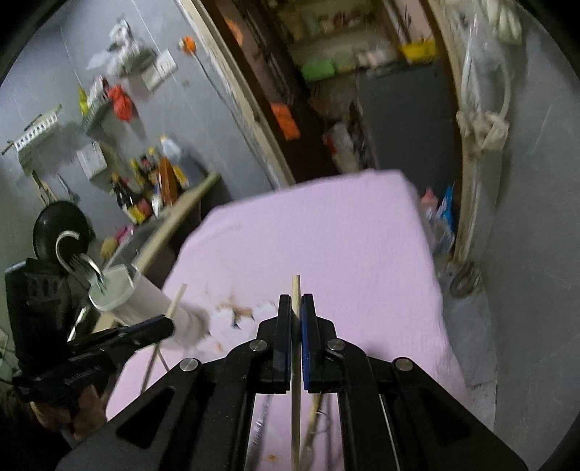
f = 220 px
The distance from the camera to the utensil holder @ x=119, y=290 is 0.29 metres.
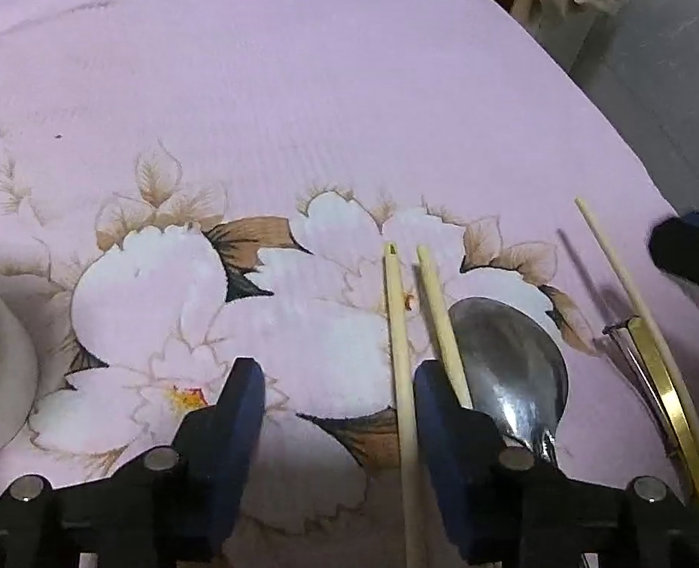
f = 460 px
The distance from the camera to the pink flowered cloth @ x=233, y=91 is 0.19 metres.
